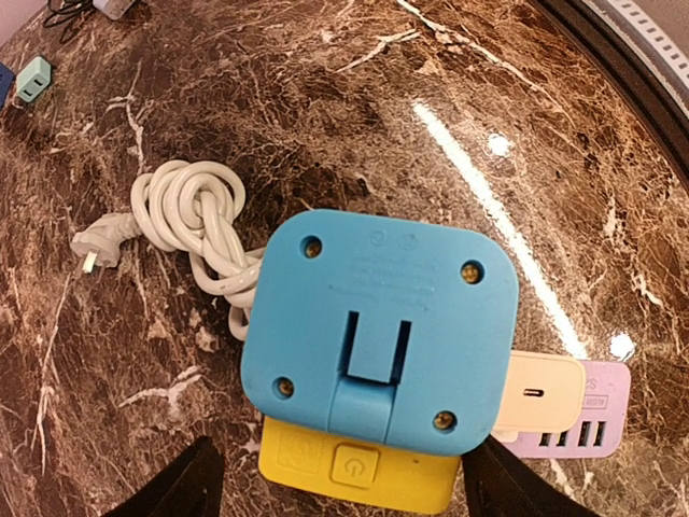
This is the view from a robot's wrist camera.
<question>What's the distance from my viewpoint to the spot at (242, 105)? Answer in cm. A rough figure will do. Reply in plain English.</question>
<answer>From the lens, the spot at (242, 105) is about 24 centimeters away.</answer>
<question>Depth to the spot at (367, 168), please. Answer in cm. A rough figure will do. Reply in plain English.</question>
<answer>The spot at (367, 168) is at a depth of 21 centimeters.</answer>
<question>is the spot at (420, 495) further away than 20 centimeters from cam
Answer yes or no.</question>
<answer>No</answer>
